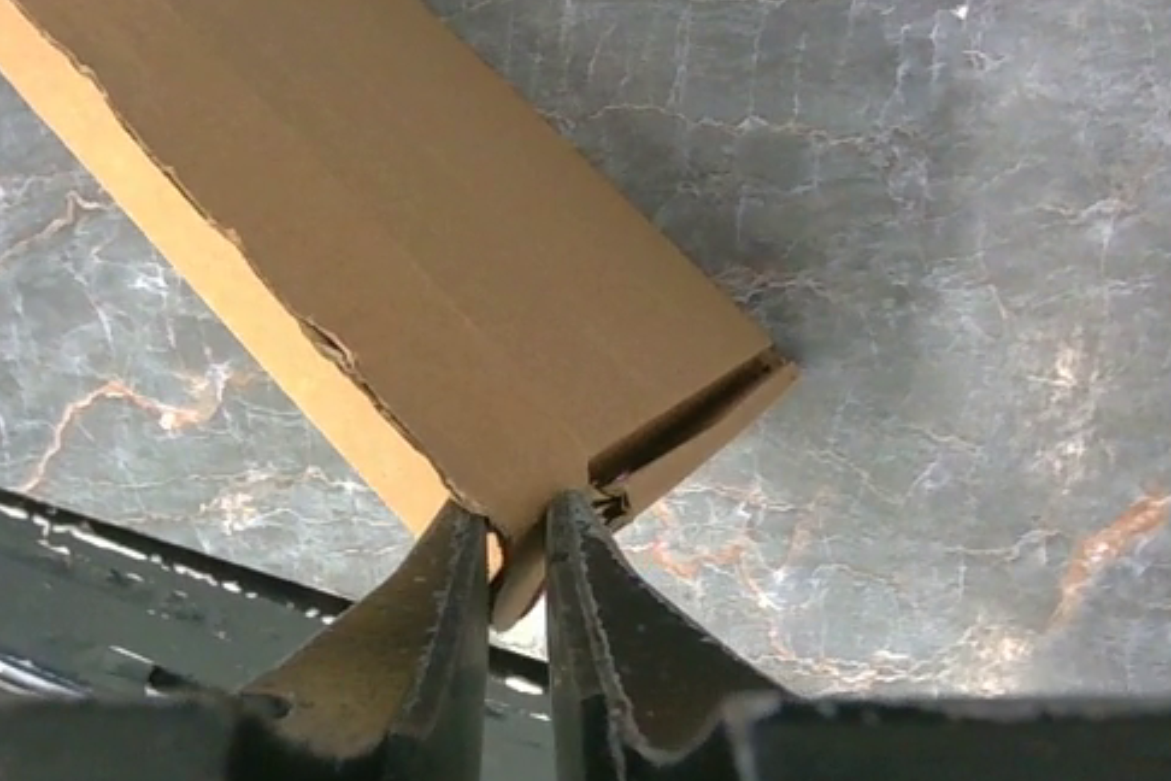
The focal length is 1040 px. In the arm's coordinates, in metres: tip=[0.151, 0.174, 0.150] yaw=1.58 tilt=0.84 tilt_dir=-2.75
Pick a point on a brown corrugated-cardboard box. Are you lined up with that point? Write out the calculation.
Brown corrugated-cardboard box: pixel (514, 355)
Where the gripper would land if it went straight down: (516, 510)
Error right in the image ≈ -0.009 m
Error up in the image ≈ 0.020 m
Image right, in the arm's axes = (cos(yaw), sin(yaw)) = (cos(1.58), sin(1.58)) = (-0.009, 1.000)
Image up, in the arm's axes = (-sin(yaw), cos(yaw)) = (-1.000, -0.009)
Move = error right · image right + error up · image up = -0.009 · (-0.009, 1.000) + 0.020 · (-1.000, -0.009) = (-0.020, -0.009) m
Target = tip + move = (0.151, 0.174) + (-0.020, -0.009) = (0.131, 0.165) m
Length of the move = √((-0.020)² + (-0.009)²) = 0.022 m
Lined up (within 0.02 m)? 0.022 ≥ 0.02, so no
